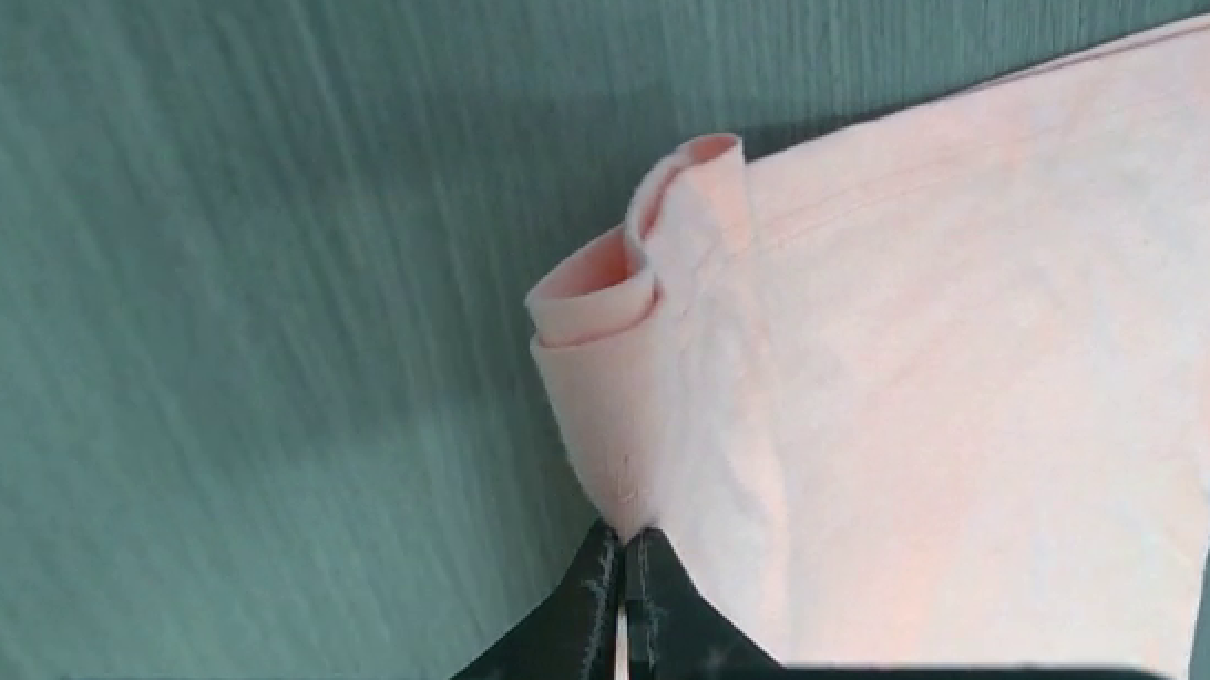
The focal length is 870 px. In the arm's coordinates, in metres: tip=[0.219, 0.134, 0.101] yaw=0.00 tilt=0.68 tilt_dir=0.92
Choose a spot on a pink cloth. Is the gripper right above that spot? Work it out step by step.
Pink cloth: pixel (907, 364)
Spot straight below the gripper: (476, 390)
Error right in the picture ≈ 0.143 m
Error up in the picture ≈ -0.010 m (measured parallel to the ground, though from here the point appears above the landing spot)
Picture right, in the arm's axes = (cos(yaw), sin(yaw)) = (cos(0.00), sin(0.00)) = (1.000, 0.000)
Picture up, in the arm's axes = (-sin(yaw), cos(yaw)) = (0.000, 1.000)
Move = error right × picture right + error up × picture up = 0.143 × (1.000, 0.000) + (-0.010) × (0.000, 1.000) = (0.143, -0.010) m
Goal = tip + move = (0.219, 0.134) + (0.143, -0.010) = (0.362, 0.124) m
Distance to move = √(0.143² + (-0.010)²) = 0.143 m
Lined up (within 0.02 m)? 0.143 ≥ 0.02, so no
